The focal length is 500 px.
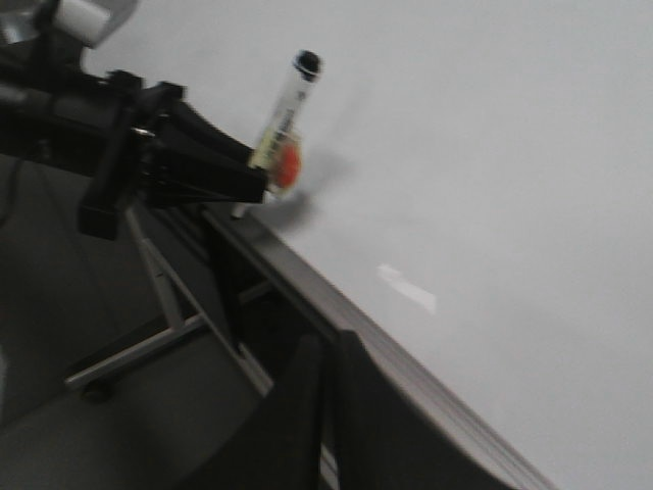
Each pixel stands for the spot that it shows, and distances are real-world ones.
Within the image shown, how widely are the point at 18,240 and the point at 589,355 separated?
111.9cm

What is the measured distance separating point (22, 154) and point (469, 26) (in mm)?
281

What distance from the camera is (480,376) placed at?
0.258m

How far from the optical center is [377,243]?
317mm

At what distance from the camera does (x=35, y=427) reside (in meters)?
1.240

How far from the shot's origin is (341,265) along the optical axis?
0.330m

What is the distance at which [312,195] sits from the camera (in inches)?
14.27

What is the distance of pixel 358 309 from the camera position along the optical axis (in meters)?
0.312

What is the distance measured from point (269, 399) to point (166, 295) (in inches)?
50.19

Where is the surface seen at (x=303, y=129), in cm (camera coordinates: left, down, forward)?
(2.1, -8.2, 38.8)

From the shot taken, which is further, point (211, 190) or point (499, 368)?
point (211, 190)

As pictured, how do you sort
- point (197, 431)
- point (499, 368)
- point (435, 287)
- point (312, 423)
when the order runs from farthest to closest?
point (197, 431)
point (435, 287)
point (499, 368)
point (312, 423)

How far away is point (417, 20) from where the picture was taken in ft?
1.126

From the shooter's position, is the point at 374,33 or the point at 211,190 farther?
the point at 374,33

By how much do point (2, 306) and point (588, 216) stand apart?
4.007ft

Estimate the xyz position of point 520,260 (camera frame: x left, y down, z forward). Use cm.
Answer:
(-9.8, 1.4, 26.0)

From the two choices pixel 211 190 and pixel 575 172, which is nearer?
pixel 575 172

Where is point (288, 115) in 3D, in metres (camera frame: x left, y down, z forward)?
(0.025, -0.071, 0.301)

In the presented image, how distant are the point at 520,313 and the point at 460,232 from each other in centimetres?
5.6

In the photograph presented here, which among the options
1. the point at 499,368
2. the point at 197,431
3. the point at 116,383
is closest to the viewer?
the point at 499,368

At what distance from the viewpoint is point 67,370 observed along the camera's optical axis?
128.7cm

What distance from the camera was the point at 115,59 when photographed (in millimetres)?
637

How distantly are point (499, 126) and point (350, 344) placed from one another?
0.726ft
